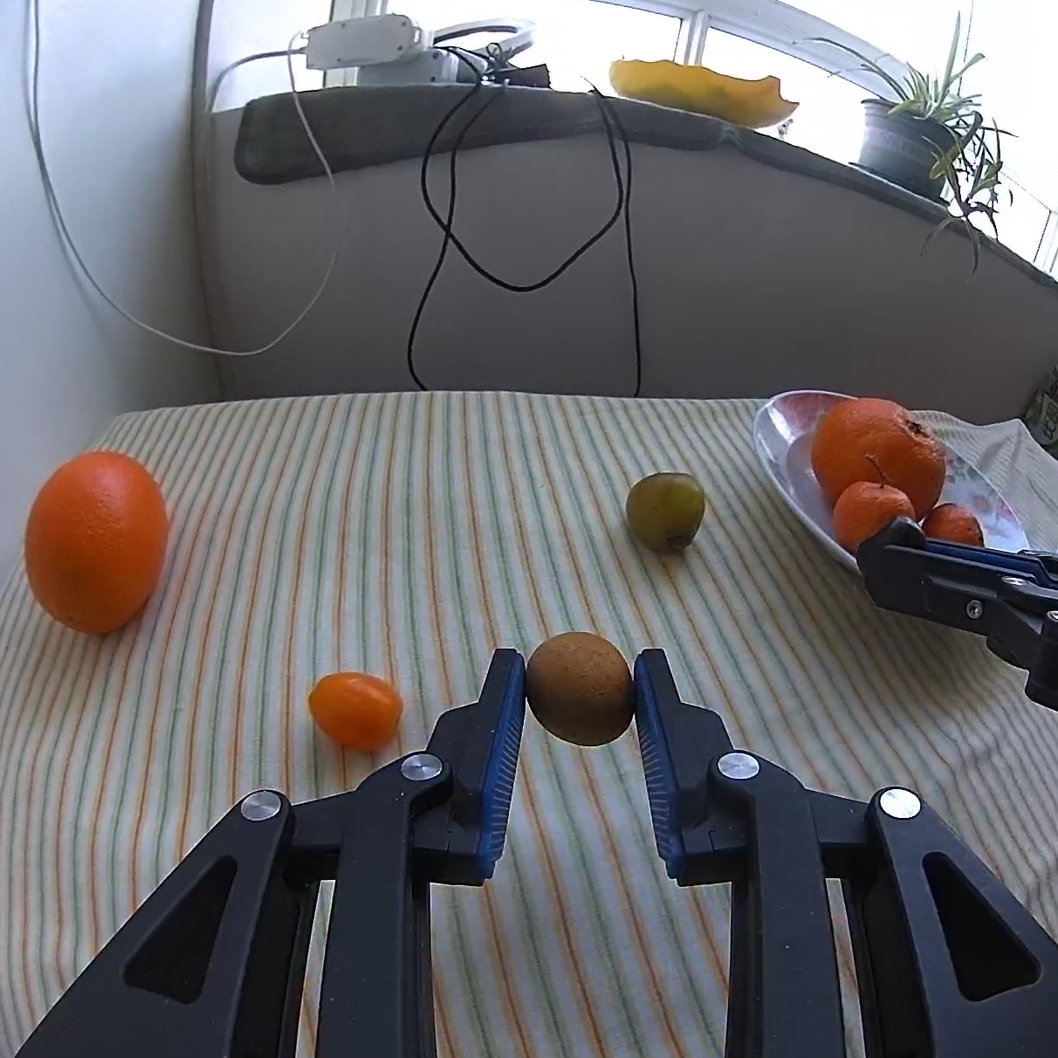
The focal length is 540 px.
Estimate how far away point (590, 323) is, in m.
0.485
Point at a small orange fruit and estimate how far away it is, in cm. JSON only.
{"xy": [354, 709], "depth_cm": 13.8}
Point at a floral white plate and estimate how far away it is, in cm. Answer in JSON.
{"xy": [786, 421], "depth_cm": 28.2}
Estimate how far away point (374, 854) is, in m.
0.057
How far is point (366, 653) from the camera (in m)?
0.171
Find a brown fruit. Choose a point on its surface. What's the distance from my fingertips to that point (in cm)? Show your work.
Where the fingertips would meet: pixel (578, 667), depth ≈ 13.1 cm
Brown fruit: pixel (578, 673), depth ≈ 10.8 cm
Forward = object depth − fingertip depth = 10.8 − 13.1 = -2.3 cm
Right of the fingertips ≈ 0.0 cm
Down from the fingertips ≈ -0.5 cm
Distance = √(forward² + right² + down²) = √((-2.3)² + 0.0² + (-0.5)²) = 2.4 cm
